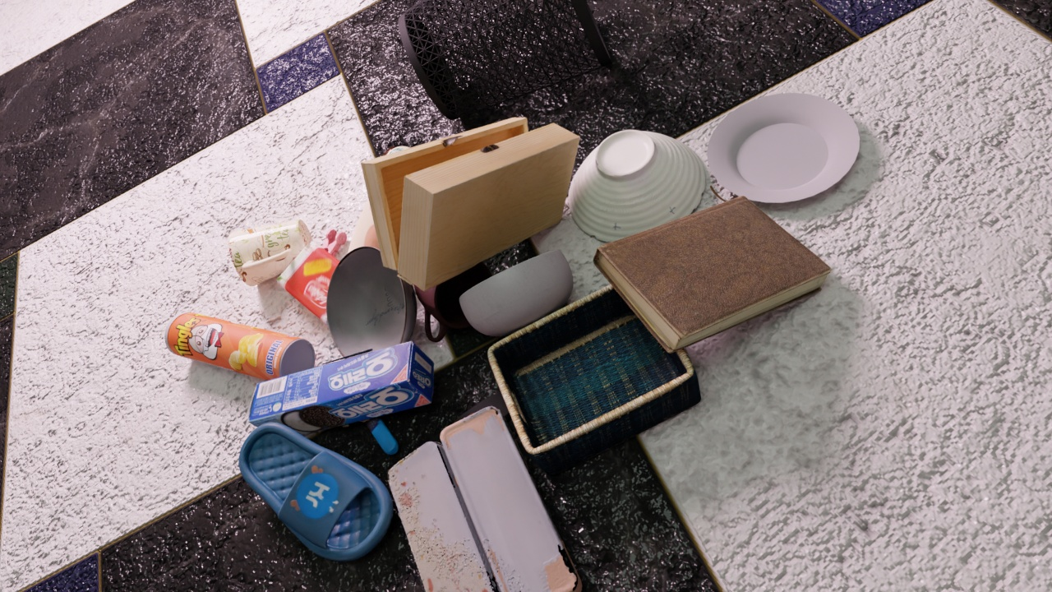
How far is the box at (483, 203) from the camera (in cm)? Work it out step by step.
Opposite edges: (370, 212), (577, 151)
Actual size across the view ≈ 25.4 cm
Size in pixels = √((577 - 370)² + (212 - 151)²) = 216 px
Focal length ≈ 750 px
Depth = focal length × actual size / size in pixels = 750 × 25.4 / 216 = 88.2 cm
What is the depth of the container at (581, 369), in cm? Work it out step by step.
Opposite edges: (516, 432), (684, 350)
Actual size across the view ≈ 19.9 cm
Size in pixels = √((684 - 516)² + (432 - 350)²) = 187 px
Depth = focal length × actual size / size in pixels = 750 × 19.9 / 187 = 79.8 cm
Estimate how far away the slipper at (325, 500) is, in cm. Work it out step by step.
Opposite edges: (242, 445), (381, 539)
Actual size across the view ≈ 18.7 cm
Size in pixels = √((381 - 242)² + (539 - 445)²) = 168 px
Depth = focal length × actual size / size in pixels = 750 × 18.7 / 168 = 83.5 cm
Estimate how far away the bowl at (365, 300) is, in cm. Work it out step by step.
Opposite edges: (366, 246), (366, 351)
Actual size across the view ≈ 13.0 cm
Size in pixels = 351 - 246 = 105 px
Depth = focal length × actual size / size in pixels = 750 × 13.0 / 105 = 92.9 cm
